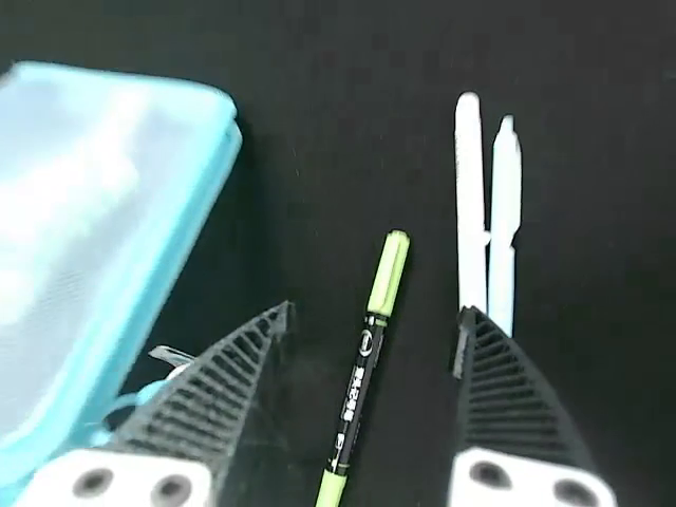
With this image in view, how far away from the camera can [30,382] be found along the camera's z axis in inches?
7.15

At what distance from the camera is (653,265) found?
0.231 metres

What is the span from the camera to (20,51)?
290mm

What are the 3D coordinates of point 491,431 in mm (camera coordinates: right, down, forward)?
(29, 33, 87)

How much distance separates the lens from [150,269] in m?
0.196

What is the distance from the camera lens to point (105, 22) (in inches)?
11.40

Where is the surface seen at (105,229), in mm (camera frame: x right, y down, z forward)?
(-99, -8, 210)

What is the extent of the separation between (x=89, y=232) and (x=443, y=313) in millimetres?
167

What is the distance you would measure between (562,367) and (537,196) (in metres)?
0.084

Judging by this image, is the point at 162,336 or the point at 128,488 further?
the point at 162,336

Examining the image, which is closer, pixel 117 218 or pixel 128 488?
pixel 128 488

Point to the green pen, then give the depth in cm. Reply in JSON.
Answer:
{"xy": [364, 360], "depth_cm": 22.6}

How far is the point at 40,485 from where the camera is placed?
0.070m

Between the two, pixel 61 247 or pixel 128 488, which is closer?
pixel 128 488

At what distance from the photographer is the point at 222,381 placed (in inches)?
3.89

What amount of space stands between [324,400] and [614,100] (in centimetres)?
21.5

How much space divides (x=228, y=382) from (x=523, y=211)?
0.627 feet

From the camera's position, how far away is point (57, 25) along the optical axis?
11.50 inches
